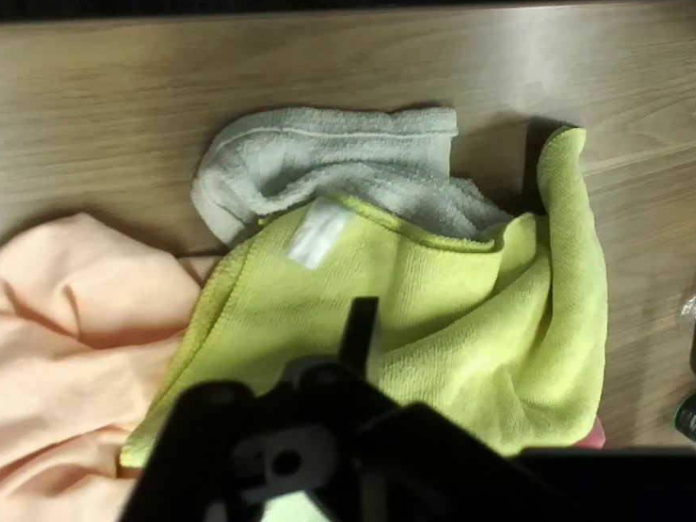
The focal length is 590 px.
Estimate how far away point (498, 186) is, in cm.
38.0
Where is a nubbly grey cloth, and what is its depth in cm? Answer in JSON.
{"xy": [330, 155], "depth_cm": 29.8}
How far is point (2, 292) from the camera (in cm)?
25.1
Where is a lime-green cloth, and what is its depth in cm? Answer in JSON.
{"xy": [474, 330], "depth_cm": 29.1}
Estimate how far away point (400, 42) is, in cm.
31.5
